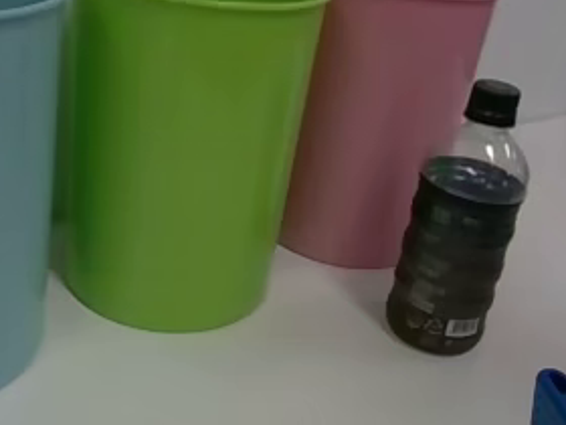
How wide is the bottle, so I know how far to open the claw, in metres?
About 0.060 m, judging by the image.

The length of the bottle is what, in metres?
It measures roughly 0.177 m.

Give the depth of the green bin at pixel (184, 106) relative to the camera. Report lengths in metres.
It's 0.438 m away.

